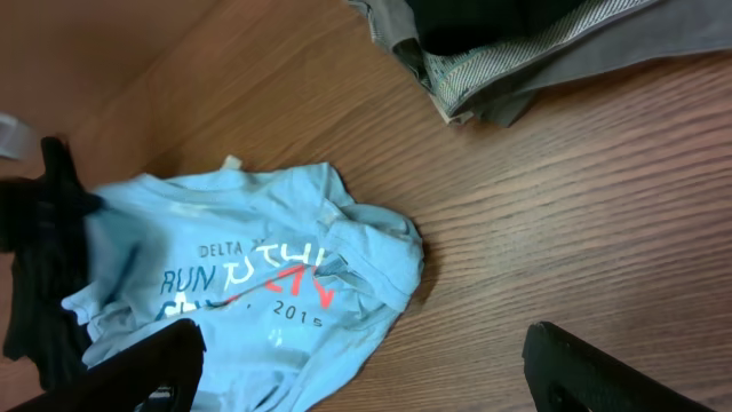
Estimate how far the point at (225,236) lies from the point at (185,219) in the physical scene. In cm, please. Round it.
I get 7 centimeters.
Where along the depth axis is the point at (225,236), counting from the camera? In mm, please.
I'd estimate 430 millimeters.
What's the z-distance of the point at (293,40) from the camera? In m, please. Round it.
Approximately 0.43 meters.
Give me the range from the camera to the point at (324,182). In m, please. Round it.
It's roughly 0.37 meters from the lens.
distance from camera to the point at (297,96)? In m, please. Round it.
Around 0.42 meters.
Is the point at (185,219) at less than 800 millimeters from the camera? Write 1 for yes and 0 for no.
1
